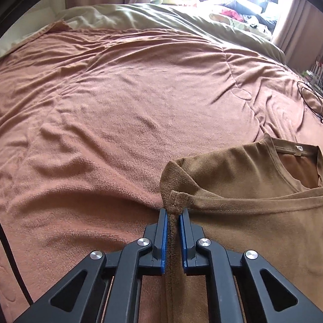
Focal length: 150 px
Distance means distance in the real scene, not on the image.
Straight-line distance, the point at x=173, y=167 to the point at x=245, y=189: 3.2 inches.
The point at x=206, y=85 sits 11.5 inches from the camera.
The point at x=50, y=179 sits 5.8 inches from the camera.
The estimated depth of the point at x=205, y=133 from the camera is 8.1 inches.
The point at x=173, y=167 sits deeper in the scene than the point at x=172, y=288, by 2.7 inches.
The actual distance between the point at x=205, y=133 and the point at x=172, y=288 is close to 7.4 inches.
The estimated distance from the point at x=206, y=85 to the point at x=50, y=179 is 12.9 inches.
